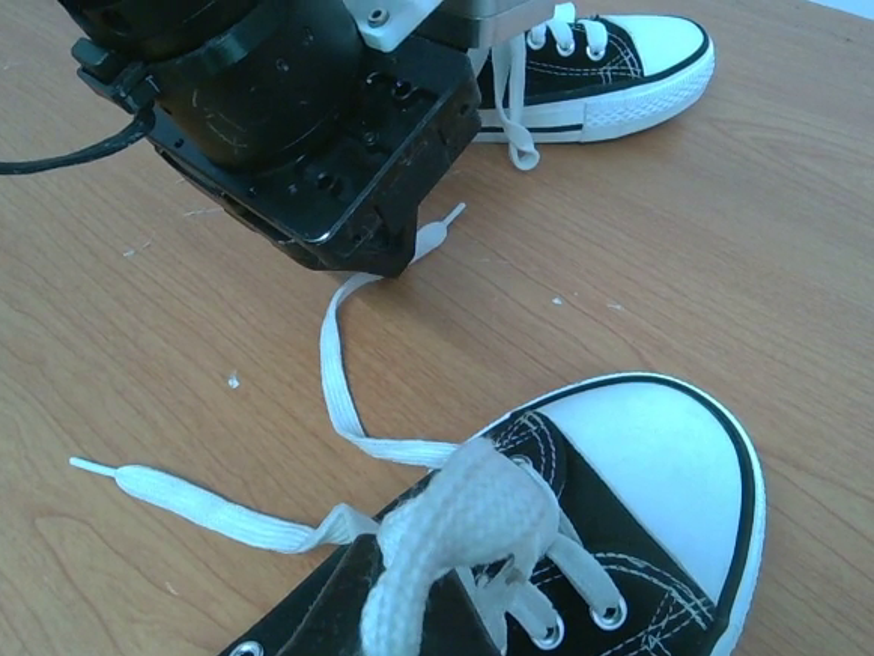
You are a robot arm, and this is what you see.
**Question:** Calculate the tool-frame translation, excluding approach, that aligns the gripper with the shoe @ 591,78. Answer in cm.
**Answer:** 9.4 cm to the right, 7.2 cm up

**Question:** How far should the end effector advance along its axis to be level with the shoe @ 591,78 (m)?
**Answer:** 0.257 m

